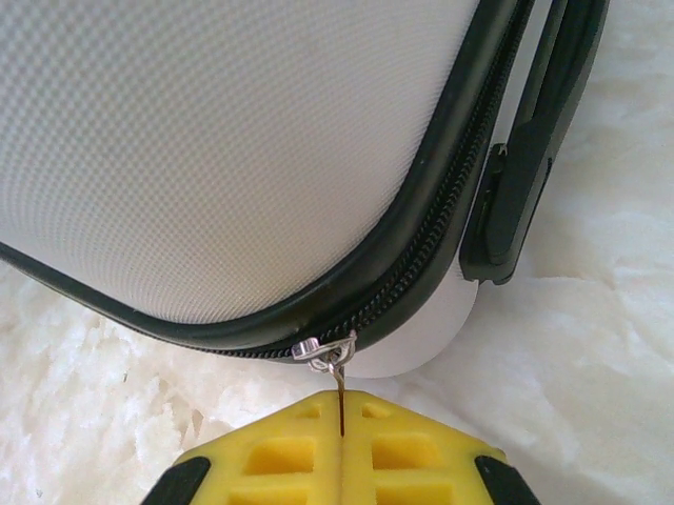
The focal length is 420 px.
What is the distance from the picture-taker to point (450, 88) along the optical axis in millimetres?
74

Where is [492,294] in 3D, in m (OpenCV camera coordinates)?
(0.071, 0.017, 0.190)

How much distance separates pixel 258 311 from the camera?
0.079 meters

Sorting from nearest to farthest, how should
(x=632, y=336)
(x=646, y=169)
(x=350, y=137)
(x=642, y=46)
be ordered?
(x=350, y=137), (x=632, y=336), (x=646, y=169), (x=642, y=46)

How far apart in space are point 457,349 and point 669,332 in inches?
3.11

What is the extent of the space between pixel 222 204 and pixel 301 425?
0.042 meters

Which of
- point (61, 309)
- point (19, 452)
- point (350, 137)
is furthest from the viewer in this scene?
point (61, 309)

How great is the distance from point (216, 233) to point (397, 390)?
14.8 cm

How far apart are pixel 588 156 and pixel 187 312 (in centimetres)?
20.4

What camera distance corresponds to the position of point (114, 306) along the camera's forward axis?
8.1cm

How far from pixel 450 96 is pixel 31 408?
348 millimetres

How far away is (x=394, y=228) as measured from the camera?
0.077 metres

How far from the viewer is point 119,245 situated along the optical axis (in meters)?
0.063

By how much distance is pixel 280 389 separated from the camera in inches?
8.42

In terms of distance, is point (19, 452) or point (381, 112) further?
point (19, 452)

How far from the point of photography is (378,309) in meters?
0.084

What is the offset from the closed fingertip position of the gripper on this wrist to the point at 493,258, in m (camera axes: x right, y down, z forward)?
(0.040, -0.035, 0.015)

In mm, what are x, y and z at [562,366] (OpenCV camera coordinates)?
(91, 44, 165)

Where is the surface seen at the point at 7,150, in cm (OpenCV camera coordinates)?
(-4.0, -1.3, 4.9)

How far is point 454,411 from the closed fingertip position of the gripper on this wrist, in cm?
9.9

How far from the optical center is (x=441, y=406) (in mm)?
178

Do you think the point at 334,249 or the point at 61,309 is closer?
the point at 334,249

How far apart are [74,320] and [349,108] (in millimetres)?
335

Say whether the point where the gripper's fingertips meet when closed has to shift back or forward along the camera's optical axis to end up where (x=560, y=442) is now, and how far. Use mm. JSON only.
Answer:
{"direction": "forward", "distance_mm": 61}

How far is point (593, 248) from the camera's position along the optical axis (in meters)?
0.181

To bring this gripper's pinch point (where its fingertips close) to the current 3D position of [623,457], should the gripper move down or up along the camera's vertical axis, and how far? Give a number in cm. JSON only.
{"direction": "down", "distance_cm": 3.5}

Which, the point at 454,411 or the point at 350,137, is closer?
the point at 350,137
